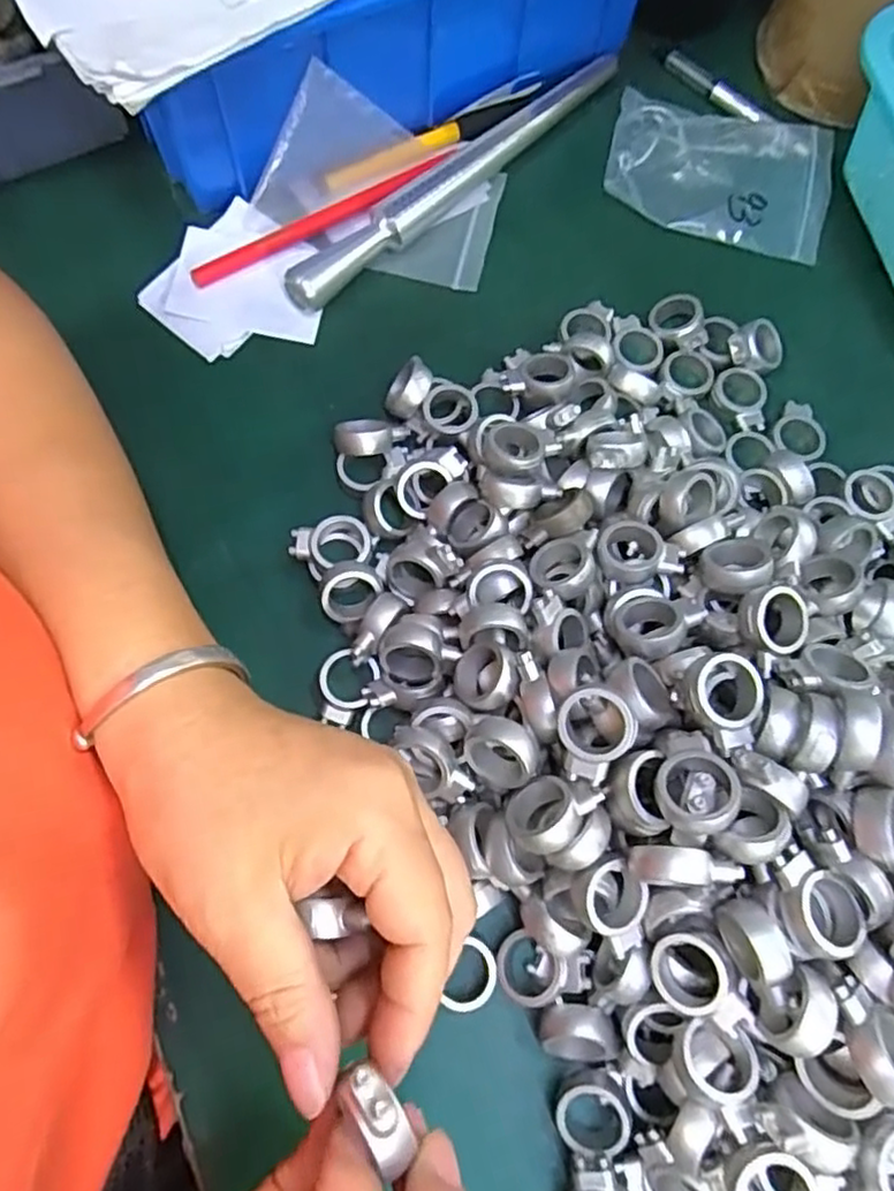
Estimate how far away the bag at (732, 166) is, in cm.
38.8
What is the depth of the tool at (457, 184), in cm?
37.6
